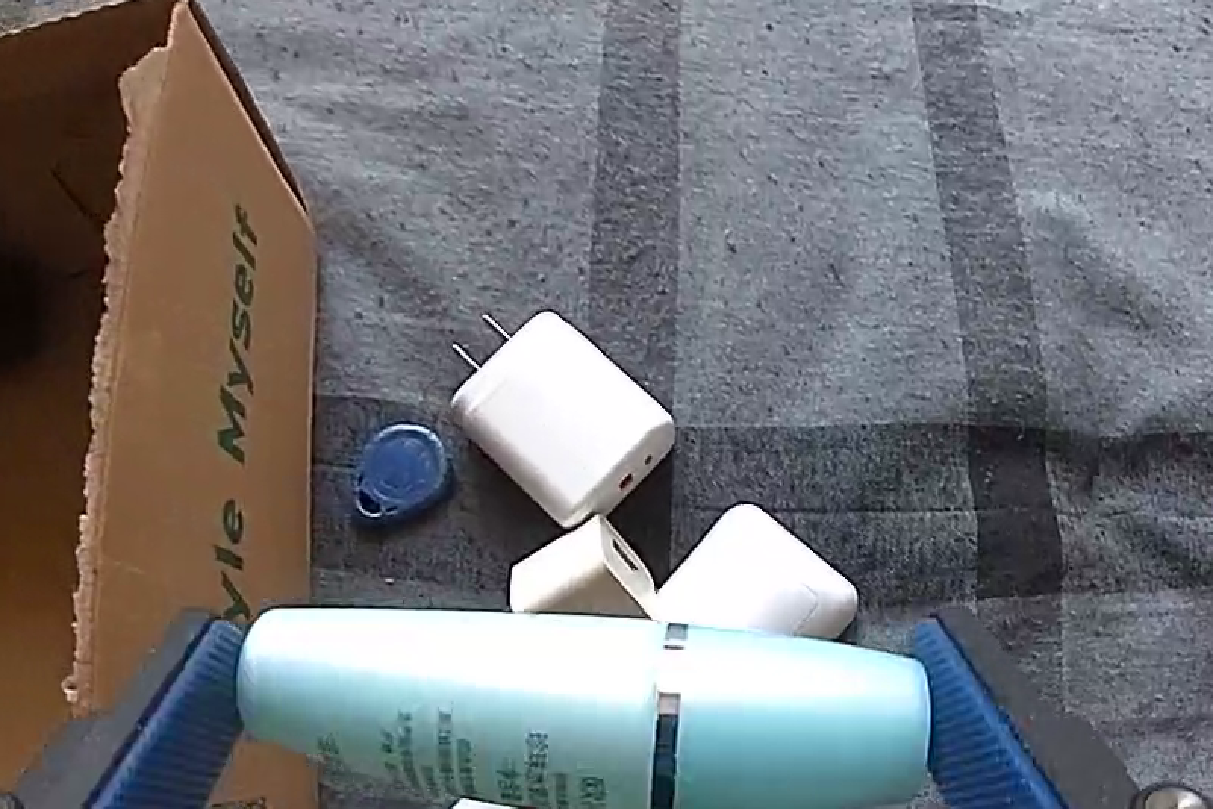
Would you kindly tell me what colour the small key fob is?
The key fob is blue.

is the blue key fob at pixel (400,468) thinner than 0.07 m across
yes

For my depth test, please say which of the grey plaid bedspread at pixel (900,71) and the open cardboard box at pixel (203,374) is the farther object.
The grey plaid bedspread is further.

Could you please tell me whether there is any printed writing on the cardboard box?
Yes, there is writing printed on its side.

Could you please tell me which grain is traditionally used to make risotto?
Rice, such as Arborio

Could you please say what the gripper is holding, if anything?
A pale blue bottle

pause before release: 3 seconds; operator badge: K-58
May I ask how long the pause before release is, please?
3 seconds

